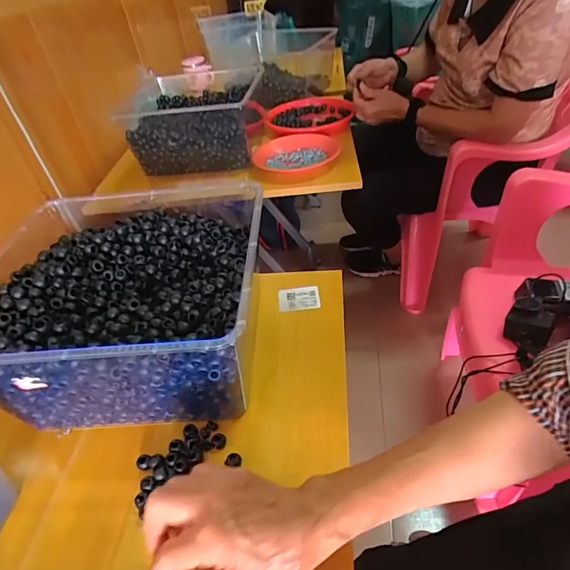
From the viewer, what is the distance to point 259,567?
10.04 inches

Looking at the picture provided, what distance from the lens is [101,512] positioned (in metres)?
0.386

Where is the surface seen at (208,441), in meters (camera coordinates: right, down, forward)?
(-0.081, 0.170, 0.429)

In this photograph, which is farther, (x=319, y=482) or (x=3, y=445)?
(x=3, y=445)

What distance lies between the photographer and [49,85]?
909mm

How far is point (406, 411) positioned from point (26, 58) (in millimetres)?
1130

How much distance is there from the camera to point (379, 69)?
104.9 cm

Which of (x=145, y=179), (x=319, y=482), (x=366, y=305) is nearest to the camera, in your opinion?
(x=319, y=482)

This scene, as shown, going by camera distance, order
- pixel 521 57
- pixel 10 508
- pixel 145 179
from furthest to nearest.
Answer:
pixel 145 179
pixel 521 57
pixel 10 508

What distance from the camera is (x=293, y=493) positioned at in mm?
295

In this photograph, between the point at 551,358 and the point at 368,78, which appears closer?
the point at 551,358

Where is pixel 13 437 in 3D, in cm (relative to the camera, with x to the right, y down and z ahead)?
(-31.2, 17.9, 47.2)

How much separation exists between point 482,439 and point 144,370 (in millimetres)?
303

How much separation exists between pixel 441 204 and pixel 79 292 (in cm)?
86.5

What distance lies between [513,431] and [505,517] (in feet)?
0.493

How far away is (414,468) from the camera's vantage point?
30.1 centimetres

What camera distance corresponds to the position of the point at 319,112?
1.187 metres

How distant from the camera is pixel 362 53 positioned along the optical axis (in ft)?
8.158

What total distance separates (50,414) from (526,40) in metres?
0.965

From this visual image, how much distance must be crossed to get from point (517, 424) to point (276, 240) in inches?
49.32

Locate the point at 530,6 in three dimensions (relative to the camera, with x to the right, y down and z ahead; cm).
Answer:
(44.7, -49.6, 77.2)

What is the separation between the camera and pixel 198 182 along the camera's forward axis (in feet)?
3.082

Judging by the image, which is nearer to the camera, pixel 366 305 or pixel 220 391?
pixel 220 391
